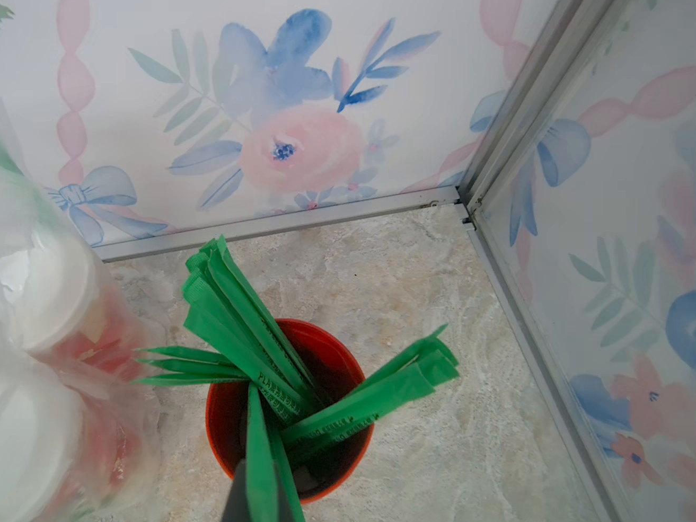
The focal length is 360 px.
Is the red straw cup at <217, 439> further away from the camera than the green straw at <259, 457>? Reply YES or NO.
YES
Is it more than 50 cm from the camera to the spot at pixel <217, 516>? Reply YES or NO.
NO
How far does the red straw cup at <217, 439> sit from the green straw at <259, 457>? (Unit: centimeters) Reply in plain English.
Between the green straw at <259, 457> and the red straw cup at <217, 439>, the distance is 15 cm.
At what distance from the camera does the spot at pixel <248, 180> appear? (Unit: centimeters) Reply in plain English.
Along the camera's viewing axis, the spot at pixel <248, 180> is 42 cm out.
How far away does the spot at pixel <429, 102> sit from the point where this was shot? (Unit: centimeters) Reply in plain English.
From where the picture was taken, the spot at pixel <429, 102> is about 42 cm away.
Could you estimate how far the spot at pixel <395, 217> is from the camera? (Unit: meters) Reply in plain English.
From the lens, the spot at pixel <395, 217> is about 0.48 m away.
